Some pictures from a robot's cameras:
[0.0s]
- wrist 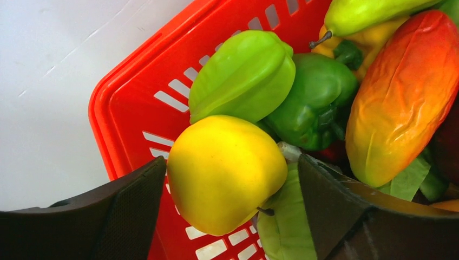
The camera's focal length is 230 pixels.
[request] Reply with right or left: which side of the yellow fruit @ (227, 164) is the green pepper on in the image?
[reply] right
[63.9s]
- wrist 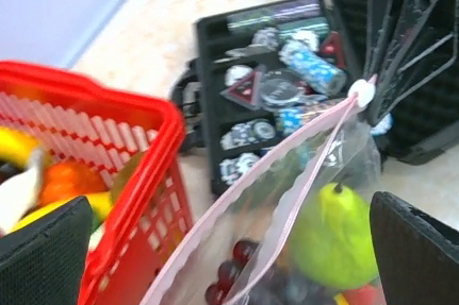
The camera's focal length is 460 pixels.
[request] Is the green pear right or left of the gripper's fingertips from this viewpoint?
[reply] right
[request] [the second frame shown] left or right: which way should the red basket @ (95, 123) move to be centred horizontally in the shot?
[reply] right
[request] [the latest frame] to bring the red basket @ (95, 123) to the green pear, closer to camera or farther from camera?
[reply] closer
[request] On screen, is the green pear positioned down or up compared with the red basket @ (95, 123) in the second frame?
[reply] down
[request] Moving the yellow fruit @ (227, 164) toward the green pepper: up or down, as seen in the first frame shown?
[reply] up
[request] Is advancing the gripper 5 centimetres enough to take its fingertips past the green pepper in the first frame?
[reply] yep
